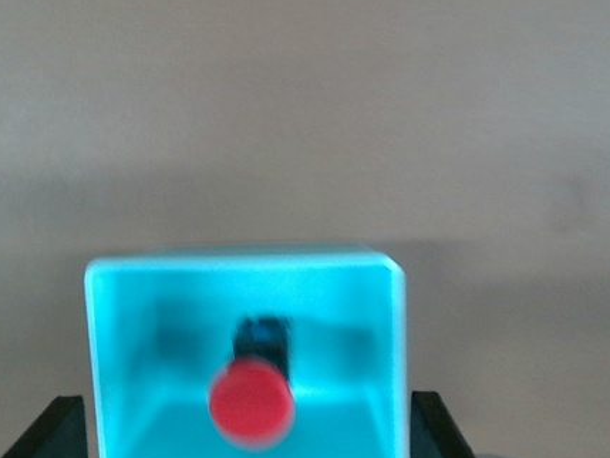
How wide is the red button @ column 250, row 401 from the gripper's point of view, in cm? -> 3.9
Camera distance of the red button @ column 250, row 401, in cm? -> 24.4
